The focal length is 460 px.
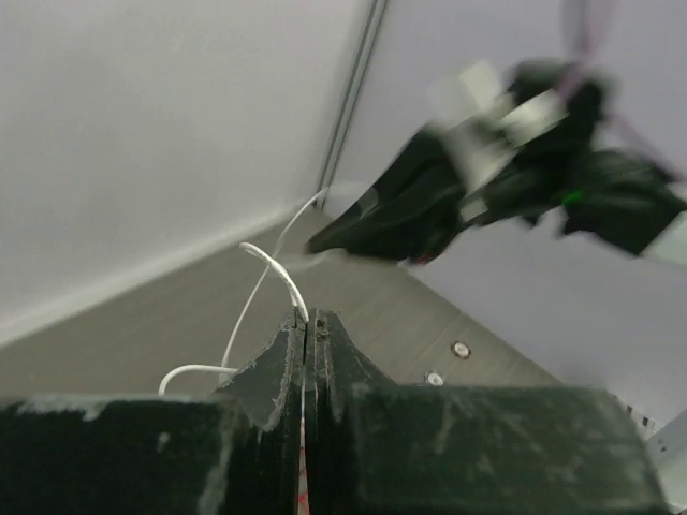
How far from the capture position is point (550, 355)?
0.94 meters

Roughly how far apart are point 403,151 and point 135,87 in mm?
439

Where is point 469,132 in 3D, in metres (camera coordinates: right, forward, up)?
(0.074, 0.278, 0.074)

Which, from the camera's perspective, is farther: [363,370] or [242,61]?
[242,61]

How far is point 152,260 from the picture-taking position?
0.81 m

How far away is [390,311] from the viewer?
901 mm

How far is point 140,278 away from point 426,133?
2.042 ft

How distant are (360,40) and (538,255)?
1.771 ft

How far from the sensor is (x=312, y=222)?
3.480ft

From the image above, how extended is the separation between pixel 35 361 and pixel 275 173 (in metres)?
0.55

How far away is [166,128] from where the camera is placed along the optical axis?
67.4 centimetres

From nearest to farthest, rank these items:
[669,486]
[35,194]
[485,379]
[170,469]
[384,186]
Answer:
[170,469] < [384,186] < [669,486] < [35,194] < [485,379]

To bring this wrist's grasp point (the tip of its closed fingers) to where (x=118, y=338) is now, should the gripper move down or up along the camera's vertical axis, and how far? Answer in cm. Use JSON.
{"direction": "down", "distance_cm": 10.3}

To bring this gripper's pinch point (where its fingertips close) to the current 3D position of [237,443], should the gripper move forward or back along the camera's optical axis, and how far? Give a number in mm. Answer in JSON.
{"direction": "back", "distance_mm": 114}

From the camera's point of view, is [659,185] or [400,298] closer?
[659,185]

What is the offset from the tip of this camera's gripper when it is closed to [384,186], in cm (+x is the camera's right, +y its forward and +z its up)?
(4.0, 19.4, 7.1)

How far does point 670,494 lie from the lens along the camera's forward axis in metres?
0.53

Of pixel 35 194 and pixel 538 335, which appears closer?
pixel 35 194

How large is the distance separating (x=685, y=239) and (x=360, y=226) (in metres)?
0.25

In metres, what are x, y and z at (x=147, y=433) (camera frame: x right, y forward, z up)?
(-0.014, 0.031, -0.012)

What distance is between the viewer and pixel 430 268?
1.02 metres

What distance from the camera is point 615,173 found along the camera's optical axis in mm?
354

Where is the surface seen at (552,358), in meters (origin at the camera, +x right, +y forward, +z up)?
(0.413, 0.937, -0.201)

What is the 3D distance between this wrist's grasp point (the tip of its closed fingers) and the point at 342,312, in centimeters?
71.5

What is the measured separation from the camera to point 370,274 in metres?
0.97

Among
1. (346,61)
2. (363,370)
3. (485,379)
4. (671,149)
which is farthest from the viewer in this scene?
(346,61)

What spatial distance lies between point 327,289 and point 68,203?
468 mm
